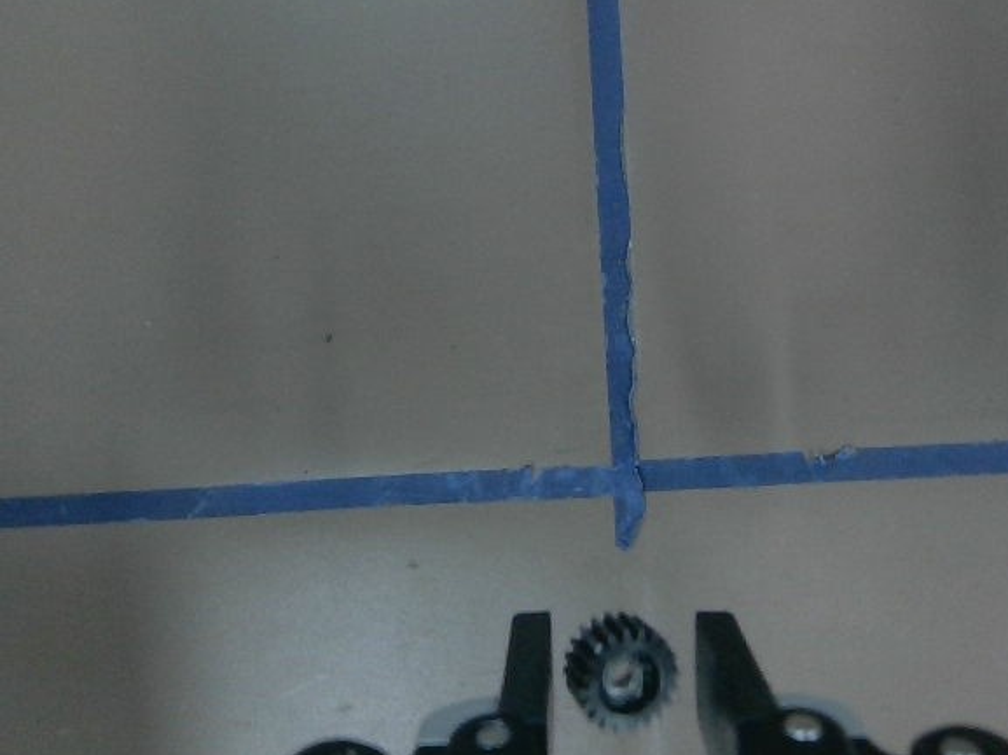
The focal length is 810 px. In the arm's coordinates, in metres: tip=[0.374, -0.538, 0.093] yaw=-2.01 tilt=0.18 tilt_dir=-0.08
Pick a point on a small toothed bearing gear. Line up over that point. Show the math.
Small toothed bearing gear: pixel (622, 670)
Spot straight below the gripper: (622, 663)
Gap right in the picture: about 0.000 m
Gap up in the picture: about 0.000 m
Picture right, in the arm's axes = (cos(yaw), sin(yaw)) = (cos(-2.01), sin(-2.01)) = (-0.425, -0.905)
Picture up, in the arm's axes = (-sin(yaw), cos(yaw)) = (0.905, -0.425)
Move = gap right * picture right + gap up * picture up = 0.000 * (-0.425, -0.905) + 0.000 * (0.905, -0.425) = (0.000, 0.000) m
New position = tip + move = (0.374, -0.538) + (0.000, 0.000) = (0.374, -0.538) m
Distance to move = sqrt(0.000^2 + 0.000^2) = 0.000 m
Already lined up (within 0.02 m)? 0.000 < 0.02, so yes
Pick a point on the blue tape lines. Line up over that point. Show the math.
Blue tape lines: pixel (605, 212)
Spot straight below the gripper: (622, 663)
Gap right in the picture: about -0.002 m
Gap up in the picture: about 0.113 m
Picture right, in the arm's axes = (cos(yaw), sin(yaw)) = (cos(-2.01), sin(-2.01)) = (-0.425, -0.905)
Picture up, in the arm's axes = (-sin(yaw), cos(yaw)) = (0.905, -0.425)
Move = gap right * picture right + gap up * picture up = -0.002 * (-0.425, -0.905) + 0.113 * (0.905, -0.425) = (0.103, -0.046) m
New position = tip + move = (0.374, -0.538) + (0.103, -0.046) = (0.477, -0.584) m
Distance to move = sqrt(0.103^2 + (-0.046)^2) = 0.113 m
Already lined up (within 0.02 m)? 0.113 >= 0.02, so no
